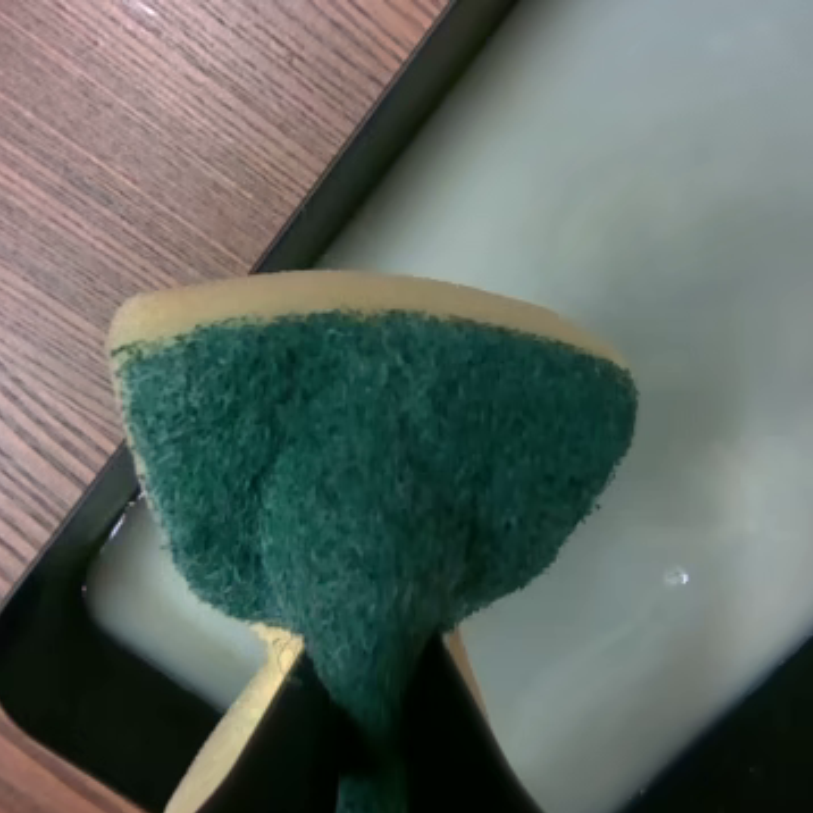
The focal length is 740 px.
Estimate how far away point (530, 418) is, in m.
0.078
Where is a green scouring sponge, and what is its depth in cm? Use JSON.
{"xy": [380, 418], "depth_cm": 7.3}
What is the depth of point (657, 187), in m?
0.180
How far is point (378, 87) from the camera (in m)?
0.179
